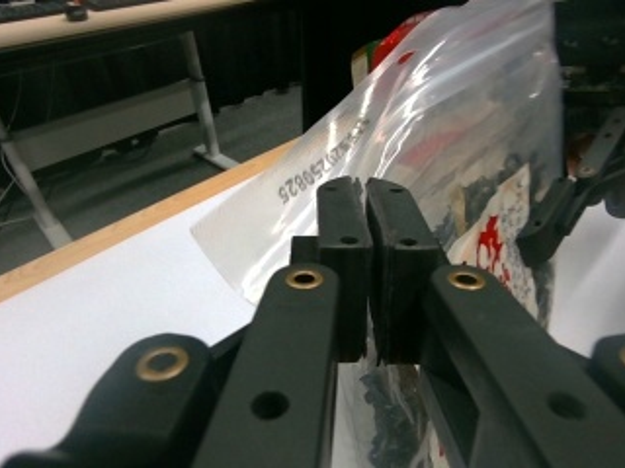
pixel (20,117) distance from lens (metres) = 1.710
the bag at (426,137) distance from lens (metres) = 0.141
pixel (186,281) distance from lens (metres) = 0.425
pixel (249,106) distance from lens (metres) = 2.766
